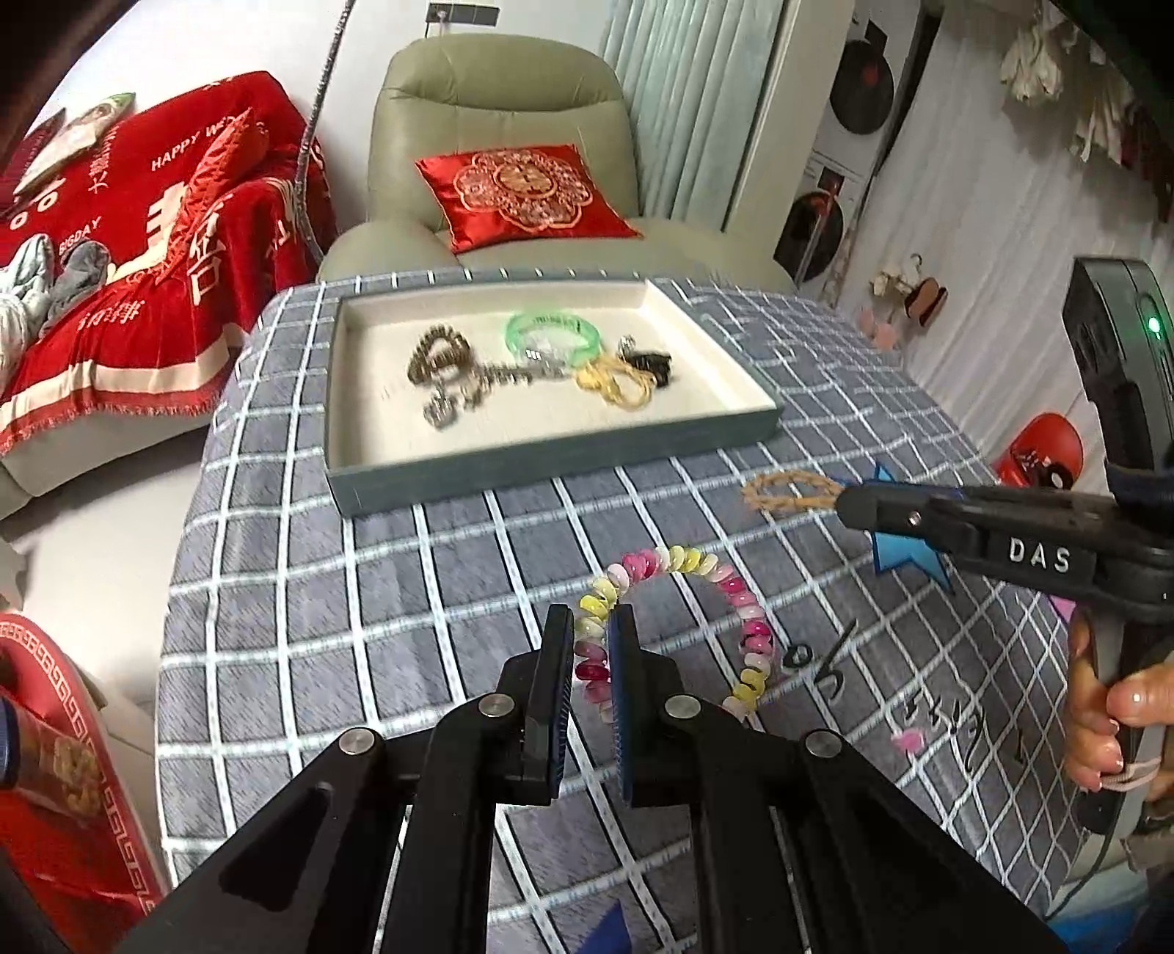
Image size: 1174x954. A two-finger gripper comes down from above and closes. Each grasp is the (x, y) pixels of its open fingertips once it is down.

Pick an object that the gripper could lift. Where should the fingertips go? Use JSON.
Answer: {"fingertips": [[416, 343], [467, 374]]}

